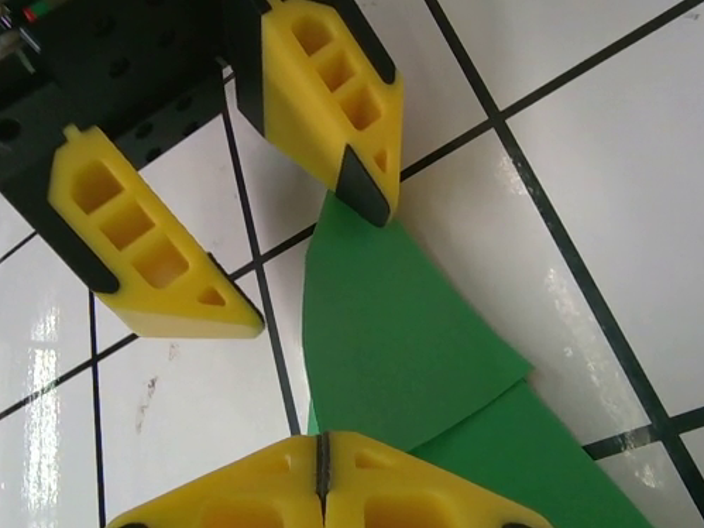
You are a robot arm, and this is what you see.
What's the as-the-crow-flies distance from the spot at pixel (325, 199) to the spot at pixel (264, 288) (cm)? Digits only.
4.5
Guess how far the spot at pixel (325, 199) is from the lens. (Unit: cm) Digits only.
18.7
Of the spot at pixel (264, 288) and the spot at pixel (466, 250), which sits deeper in the scene?
spot at pixel (264, 288)
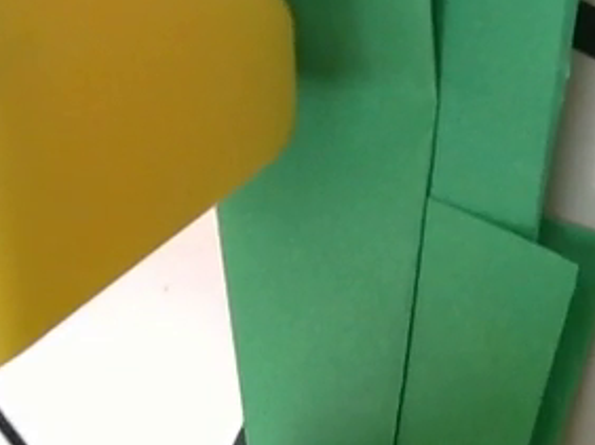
What's the as-the-crow-flies distance from the spot at pixel (43, 243) to the spot at pixel (114, 342) (cm)? Digits only.
6.7
Guess how far the spot at pixel (547, 365) is from the lens. (Unit: cm) Digits only.
7.7
Of the spot at pixel (448, 45) and the spot at pixel (96, 319), which sits deeper in the scene?
spot at pixel (96, 319)
